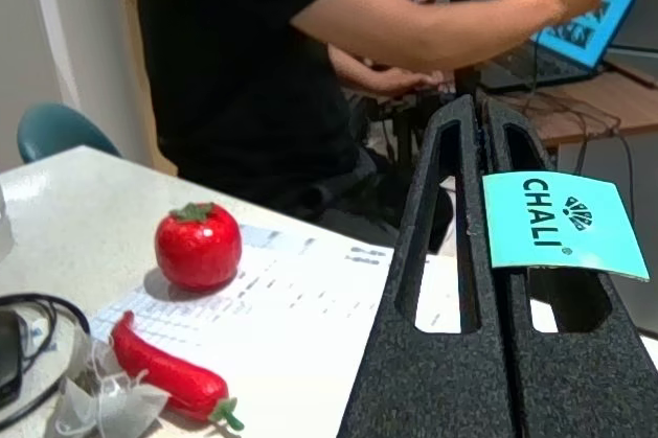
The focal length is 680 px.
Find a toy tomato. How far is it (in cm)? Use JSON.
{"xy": [198, 240], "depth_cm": 58.9}
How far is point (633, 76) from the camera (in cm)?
135.6
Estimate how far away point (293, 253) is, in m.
0.670
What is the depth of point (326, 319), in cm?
56.9
